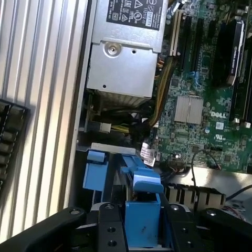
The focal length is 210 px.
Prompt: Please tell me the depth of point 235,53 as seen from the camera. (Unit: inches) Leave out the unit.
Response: 11.2

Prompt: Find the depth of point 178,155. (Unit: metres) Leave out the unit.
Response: 0.349

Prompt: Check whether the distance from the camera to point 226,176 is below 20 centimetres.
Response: no

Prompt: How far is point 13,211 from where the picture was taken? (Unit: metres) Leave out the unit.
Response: 0.358

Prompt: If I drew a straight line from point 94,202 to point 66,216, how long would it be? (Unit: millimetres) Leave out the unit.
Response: 149

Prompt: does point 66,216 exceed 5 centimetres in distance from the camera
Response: yes

